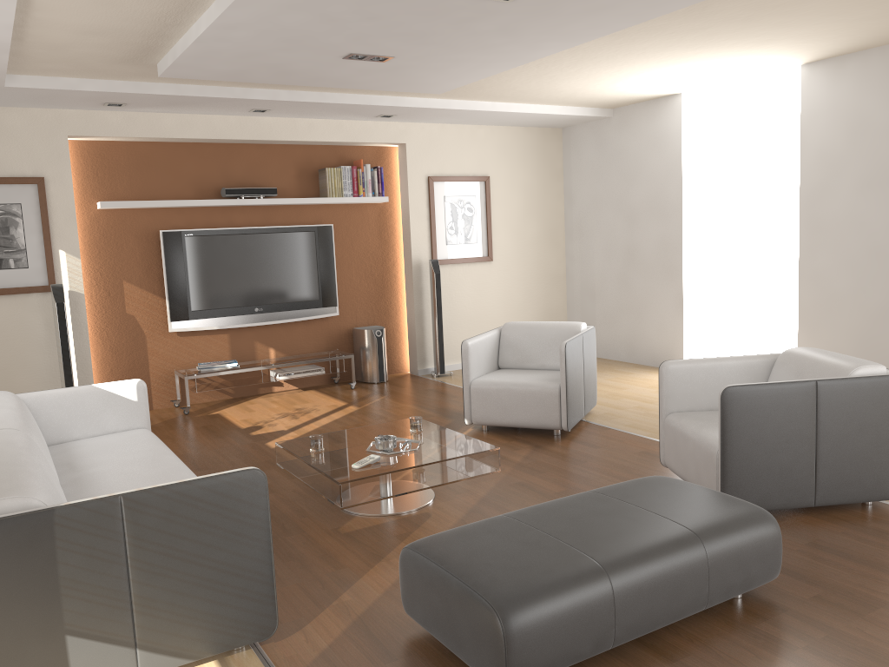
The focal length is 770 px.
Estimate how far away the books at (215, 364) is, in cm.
677.4
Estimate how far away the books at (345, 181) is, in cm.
741.2
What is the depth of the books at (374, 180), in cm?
755.1
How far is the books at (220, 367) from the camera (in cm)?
677.7
